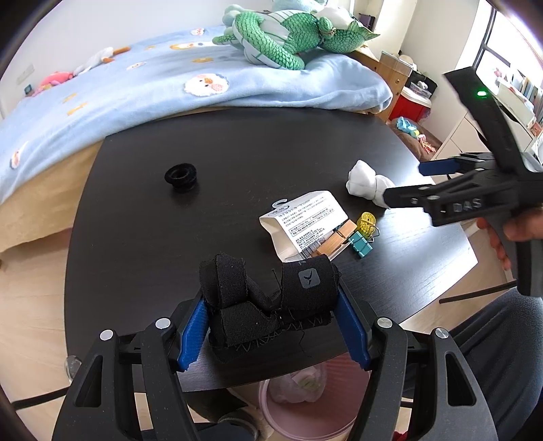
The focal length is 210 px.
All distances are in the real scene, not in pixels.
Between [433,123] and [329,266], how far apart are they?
71.16 inches

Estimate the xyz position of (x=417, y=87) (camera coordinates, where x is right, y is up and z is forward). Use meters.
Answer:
(1.006, 1.001, 0.941)

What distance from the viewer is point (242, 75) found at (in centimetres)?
31.5

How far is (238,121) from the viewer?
12.04 inches

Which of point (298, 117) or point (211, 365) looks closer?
point (211, 365)

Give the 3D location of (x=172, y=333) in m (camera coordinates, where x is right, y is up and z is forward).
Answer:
(-0.041, -0.042, 0.070)

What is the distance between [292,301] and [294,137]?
271 mm

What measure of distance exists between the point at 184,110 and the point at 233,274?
1.100 feet

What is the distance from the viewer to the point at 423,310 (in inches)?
22.69

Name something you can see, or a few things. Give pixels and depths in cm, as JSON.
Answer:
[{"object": "pink plastic bin", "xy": [305, 407], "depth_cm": 35.9}, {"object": "crumpled black fabric strap", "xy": [268, 302], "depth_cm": 9.9}]

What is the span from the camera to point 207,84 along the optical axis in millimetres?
301

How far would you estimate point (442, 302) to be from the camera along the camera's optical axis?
23.13 inches

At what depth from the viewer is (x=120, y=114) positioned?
10.19 inches

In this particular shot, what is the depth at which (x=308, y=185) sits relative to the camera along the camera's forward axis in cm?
24.9

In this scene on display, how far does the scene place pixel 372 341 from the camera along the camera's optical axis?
67 mm

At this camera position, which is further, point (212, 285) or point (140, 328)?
point (140, 328)

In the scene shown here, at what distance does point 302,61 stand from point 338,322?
544mm

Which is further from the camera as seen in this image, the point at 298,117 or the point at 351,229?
the point at 298,117
